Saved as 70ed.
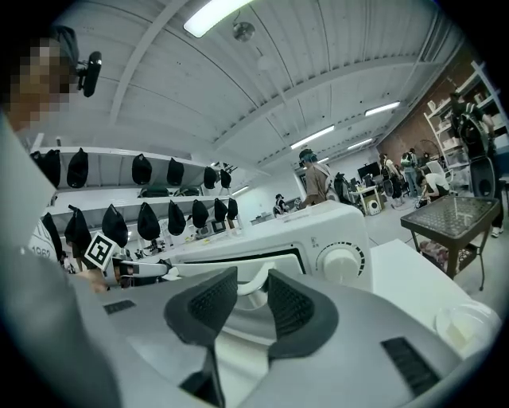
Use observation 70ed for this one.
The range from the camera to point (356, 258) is 97 mm.
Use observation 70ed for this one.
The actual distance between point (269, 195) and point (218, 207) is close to 3516 mm.
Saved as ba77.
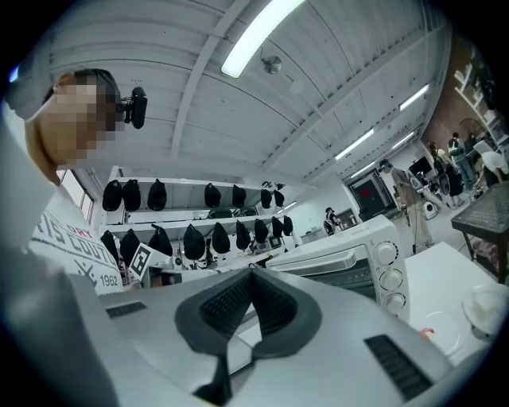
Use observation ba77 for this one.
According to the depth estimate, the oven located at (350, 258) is 197 mm from the camera.
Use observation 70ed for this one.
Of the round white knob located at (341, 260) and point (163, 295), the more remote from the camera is the round white knob located at (341, 260).
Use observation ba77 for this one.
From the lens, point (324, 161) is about 3395 mm away.
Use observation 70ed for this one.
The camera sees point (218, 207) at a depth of 1261 mm.
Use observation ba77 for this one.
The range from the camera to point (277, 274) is 93 mm.
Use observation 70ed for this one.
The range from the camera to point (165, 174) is 1110 mm.
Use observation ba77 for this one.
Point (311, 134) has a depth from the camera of 2218 mm.
